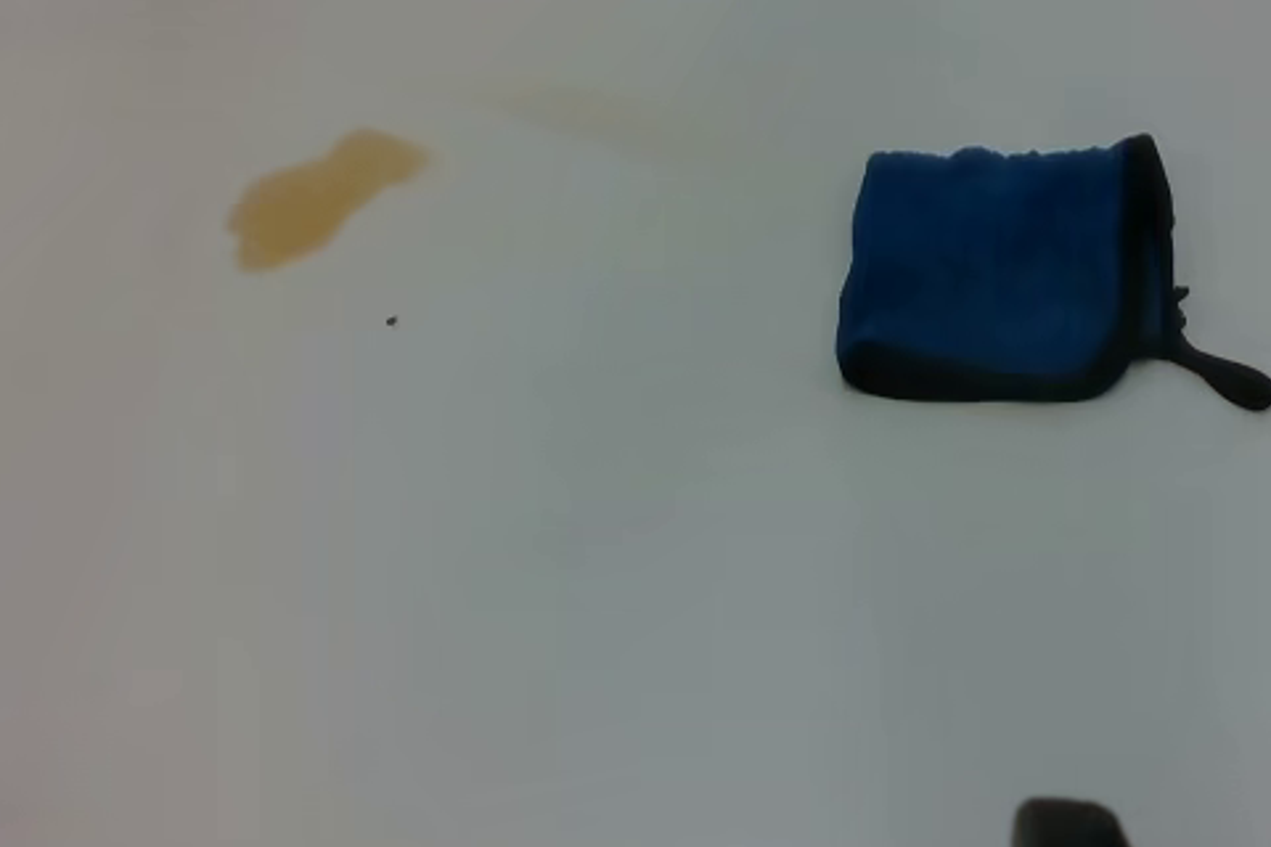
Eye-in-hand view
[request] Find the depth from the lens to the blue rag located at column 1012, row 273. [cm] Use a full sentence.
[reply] The z-distance from the camera to the blue rag located at column 1012, row 273 is 58.4 cm.
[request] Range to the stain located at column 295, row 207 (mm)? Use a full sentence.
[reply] The stain located at column 295, row 207 sits 627 mm from the camera.
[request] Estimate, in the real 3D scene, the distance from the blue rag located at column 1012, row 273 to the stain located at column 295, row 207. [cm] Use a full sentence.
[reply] The real-world distance between the blue rag located at column 1012, row 273 and the stain located at column 295, row 207 is approximately 27.7 cm.
